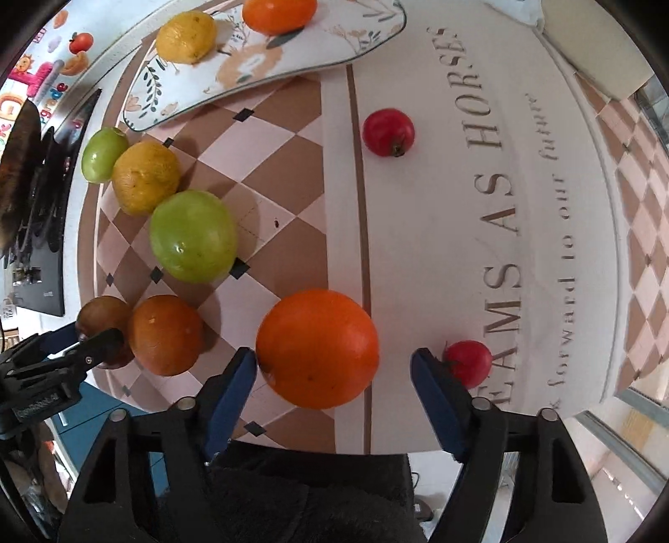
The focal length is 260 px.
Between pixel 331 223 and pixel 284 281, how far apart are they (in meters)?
0.05

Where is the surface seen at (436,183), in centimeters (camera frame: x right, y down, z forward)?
(6.3, -6.1, 14.0)

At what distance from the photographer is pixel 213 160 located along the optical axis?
16.4 cm

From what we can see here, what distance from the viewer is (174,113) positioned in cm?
14.0

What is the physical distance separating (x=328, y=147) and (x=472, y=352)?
0.15 meters

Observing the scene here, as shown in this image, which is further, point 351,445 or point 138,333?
point 351,445

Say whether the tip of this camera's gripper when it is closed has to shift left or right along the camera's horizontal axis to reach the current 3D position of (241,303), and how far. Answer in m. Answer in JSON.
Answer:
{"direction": "left", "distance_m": 0.062}

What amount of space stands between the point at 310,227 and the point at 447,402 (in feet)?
0.40

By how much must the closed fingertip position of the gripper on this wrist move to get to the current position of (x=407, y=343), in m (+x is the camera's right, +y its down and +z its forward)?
(0.044, -0.001, 0.018)

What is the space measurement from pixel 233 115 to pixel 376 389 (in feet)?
0.74

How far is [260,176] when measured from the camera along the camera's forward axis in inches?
6.23

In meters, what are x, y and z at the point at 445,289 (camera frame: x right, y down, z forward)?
(0.067, 0.003, 0.142)

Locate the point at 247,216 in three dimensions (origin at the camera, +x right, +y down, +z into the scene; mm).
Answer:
(-57, -45, 161)

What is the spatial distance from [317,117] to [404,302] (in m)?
0.14

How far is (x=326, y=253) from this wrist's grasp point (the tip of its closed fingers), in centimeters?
6.0

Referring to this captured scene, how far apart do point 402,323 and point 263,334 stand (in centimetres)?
8.0

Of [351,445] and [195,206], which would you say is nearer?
[195,206]

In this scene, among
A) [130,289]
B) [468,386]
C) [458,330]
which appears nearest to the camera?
[468,386]

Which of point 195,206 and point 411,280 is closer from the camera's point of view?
point 195,206

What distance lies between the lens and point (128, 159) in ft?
0.41

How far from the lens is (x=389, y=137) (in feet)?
0.40

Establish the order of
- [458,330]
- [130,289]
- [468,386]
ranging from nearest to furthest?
[468,386]
[458,330]
[130,289]

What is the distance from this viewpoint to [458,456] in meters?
0.06

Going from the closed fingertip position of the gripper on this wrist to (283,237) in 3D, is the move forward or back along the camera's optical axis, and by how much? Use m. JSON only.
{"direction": "forward", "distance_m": 0.028}

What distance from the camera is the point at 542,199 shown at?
0.13 meters

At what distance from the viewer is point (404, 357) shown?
0.484 ft

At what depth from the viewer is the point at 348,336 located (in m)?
0.11
